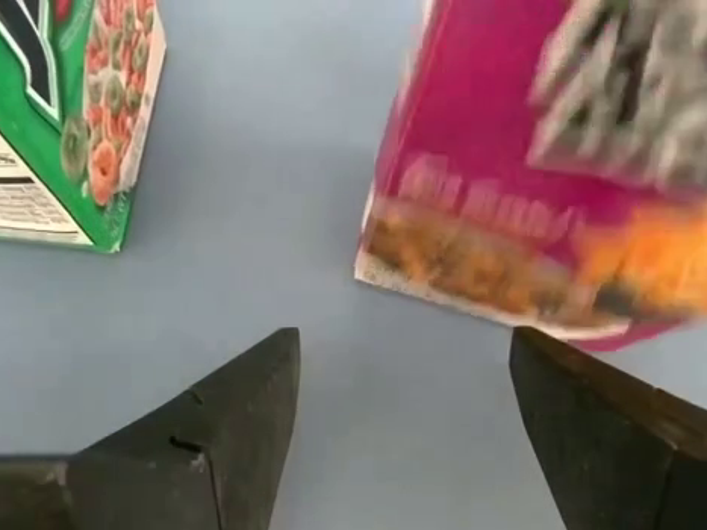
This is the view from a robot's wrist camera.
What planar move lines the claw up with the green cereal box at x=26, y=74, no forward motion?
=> Jog 7 centimetres to the left and 6 centimetres up.
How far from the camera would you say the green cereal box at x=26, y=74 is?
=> The green cereal box at x=26, y=74 sits about 8 centimetres away.
